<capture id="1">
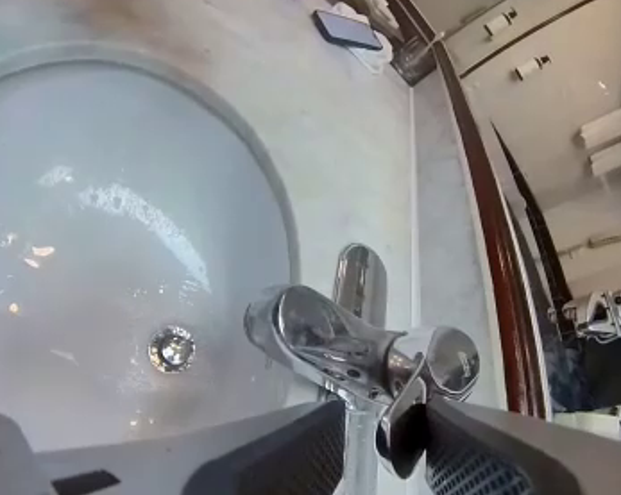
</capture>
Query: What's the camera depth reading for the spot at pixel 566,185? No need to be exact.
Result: Roughly 1101 mm.
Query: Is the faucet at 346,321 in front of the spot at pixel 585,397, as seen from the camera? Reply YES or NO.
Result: YES.
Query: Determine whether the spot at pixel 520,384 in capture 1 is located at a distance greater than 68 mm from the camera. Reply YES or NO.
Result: YES.
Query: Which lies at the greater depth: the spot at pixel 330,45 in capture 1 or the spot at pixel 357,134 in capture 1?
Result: The spot at pixel 330,45 in capture 1.
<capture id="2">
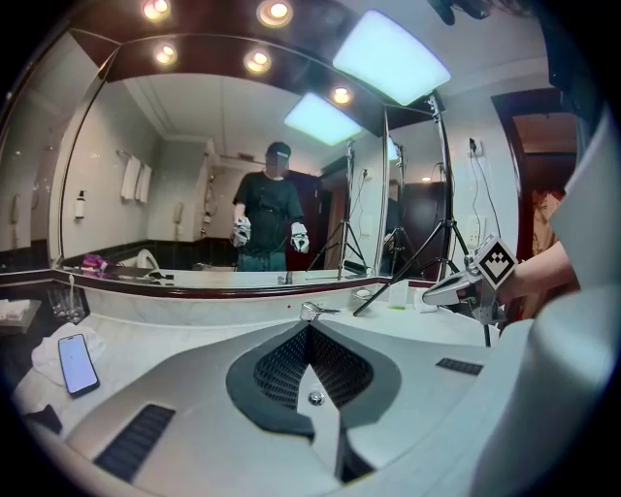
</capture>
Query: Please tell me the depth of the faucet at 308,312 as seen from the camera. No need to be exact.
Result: Roughly 395 mm.
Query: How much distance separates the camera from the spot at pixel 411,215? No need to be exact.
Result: Roughly 829 mm.
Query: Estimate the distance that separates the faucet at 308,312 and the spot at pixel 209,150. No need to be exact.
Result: Roughly 2015 mm.
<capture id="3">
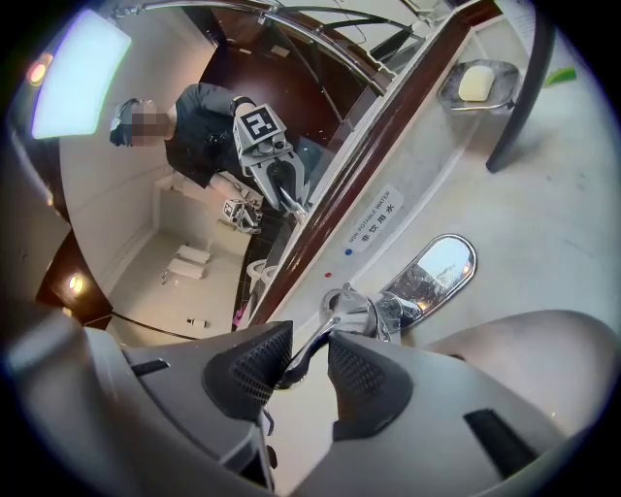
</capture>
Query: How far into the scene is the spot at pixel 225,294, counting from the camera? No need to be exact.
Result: Roughly 1278 mm.
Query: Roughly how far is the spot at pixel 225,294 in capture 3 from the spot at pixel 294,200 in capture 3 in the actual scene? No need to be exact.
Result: Roughly 1402 mm.
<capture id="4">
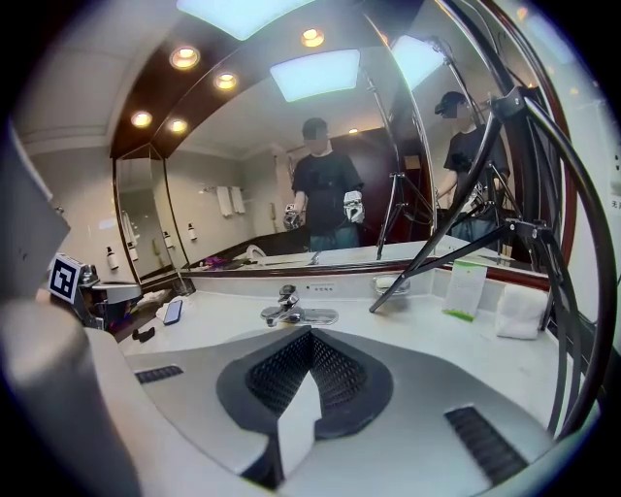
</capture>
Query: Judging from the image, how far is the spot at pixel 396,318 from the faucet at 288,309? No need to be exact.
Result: Roughly 302 mm.
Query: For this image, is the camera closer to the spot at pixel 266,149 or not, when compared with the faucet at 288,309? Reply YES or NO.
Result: NO.
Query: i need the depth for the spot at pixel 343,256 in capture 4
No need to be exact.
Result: Roughly 885 mm.
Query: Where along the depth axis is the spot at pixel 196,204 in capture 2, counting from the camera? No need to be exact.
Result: Roughly 1394 mm.
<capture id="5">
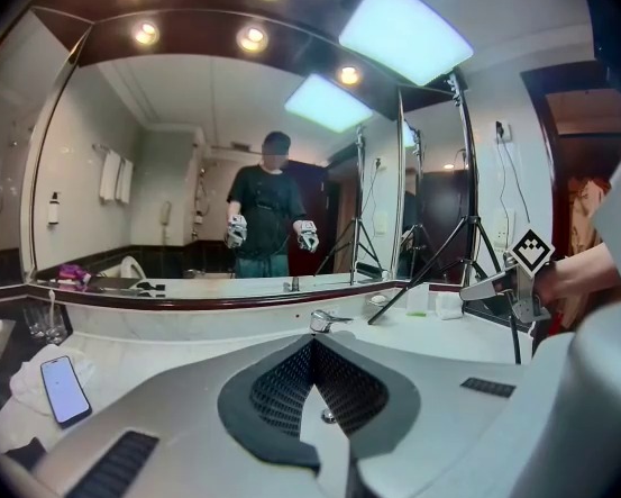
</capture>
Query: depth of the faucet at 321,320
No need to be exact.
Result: Roughly 420 mm.
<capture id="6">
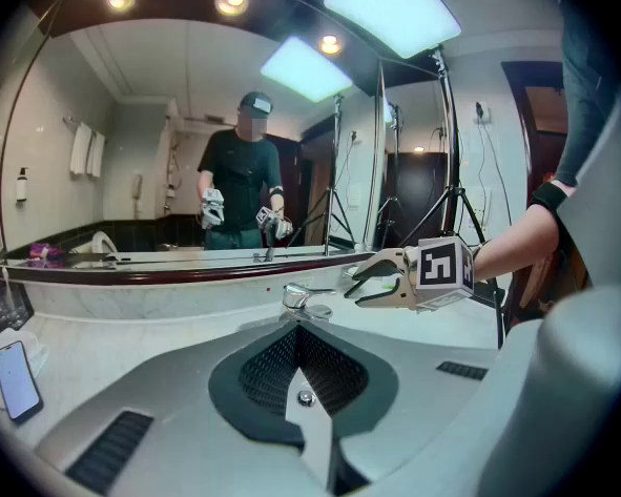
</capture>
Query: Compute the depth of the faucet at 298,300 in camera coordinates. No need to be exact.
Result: Roughly 351 mm.
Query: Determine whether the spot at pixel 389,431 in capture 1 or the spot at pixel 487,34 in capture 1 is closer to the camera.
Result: The spot at pixel 389,431 in capture 1.
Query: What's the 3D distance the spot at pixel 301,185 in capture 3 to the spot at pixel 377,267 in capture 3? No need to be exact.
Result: Roughly 213 mm.
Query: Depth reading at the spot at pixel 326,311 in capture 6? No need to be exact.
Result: Roughly 459 mm.
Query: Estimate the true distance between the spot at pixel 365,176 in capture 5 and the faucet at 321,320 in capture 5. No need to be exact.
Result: Roughly 1124 mm.
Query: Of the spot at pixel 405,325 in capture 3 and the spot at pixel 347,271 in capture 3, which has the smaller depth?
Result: The spot at pixel 405,325 in capture 3.
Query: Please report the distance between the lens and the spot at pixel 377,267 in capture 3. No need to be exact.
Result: Roughly 218 mm.
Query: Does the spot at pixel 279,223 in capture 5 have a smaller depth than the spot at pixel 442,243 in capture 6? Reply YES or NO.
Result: NO.
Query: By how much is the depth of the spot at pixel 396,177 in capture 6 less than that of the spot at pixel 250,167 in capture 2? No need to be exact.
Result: 1075 mm.
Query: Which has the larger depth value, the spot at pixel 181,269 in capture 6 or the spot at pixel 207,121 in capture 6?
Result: The spot at pixel 207,121 in capture 6.
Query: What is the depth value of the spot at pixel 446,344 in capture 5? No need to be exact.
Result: Roughly 418 mm.
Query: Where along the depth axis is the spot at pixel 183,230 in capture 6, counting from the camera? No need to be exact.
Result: Roughly 1591 mm.
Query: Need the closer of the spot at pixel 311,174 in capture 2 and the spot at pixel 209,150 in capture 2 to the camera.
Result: The spot at pixel 209,150 in capture 2.
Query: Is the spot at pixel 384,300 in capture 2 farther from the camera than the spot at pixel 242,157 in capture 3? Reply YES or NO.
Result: YES.
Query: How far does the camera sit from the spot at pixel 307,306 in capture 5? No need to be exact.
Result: Roughly 528 mm.
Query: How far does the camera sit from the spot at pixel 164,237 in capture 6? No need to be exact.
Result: Roughly 1354 mm.
